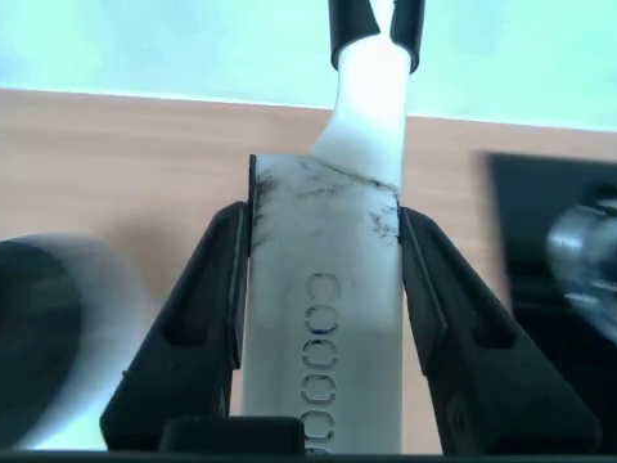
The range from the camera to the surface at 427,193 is 22.8in.
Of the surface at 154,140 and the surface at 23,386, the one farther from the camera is the surface at 154,140.
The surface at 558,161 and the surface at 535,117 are 2.7in apart.
